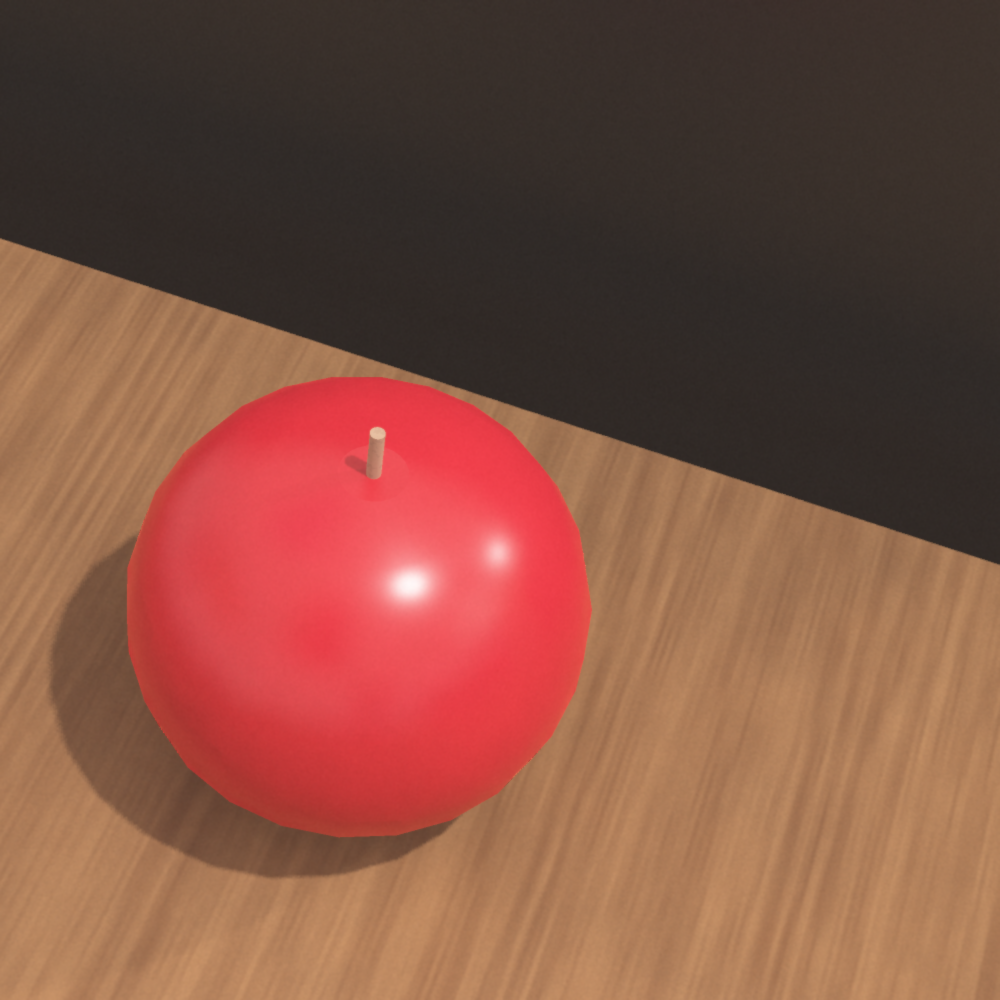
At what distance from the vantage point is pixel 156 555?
13.98 inches

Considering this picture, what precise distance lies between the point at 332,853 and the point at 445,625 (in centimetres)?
6.9

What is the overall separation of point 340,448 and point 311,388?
20 millimetres

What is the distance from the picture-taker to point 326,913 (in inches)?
15.01

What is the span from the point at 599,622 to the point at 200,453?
0.332 feet

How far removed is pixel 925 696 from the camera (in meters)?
0.425

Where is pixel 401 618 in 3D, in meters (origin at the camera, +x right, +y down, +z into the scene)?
(-0.016, 0.019, 0.339)

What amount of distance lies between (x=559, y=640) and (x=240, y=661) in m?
0.054

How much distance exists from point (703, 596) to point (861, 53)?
111 mm

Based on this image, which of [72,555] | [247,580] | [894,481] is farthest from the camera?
[894,481]

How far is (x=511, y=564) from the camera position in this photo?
0.349m

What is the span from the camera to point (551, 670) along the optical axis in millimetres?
356

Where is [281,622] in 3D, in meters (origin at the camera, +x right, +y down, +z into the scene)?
(-0.035, 0.019, 0.339)

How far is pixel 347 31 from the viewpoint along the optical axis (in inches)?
17.64

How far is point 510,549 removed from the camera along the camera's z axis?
350 mm

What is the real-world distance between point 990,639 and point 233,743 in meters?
0.168

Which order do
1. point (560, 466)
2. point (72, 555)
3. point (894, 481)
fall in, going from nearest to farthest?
point (72, 555) < point (560, 466) < point (894, 481)

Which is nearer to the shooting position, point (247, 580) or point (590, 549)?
point (247, 580)

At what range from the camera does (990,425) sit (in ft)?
1.552

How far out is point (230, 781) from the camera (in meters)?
0.356

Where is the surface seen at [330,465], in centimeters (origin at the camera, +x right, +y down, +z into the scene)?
(-2.8, -0.6, 34.8)

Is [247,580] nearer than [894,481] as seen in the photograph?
Yes
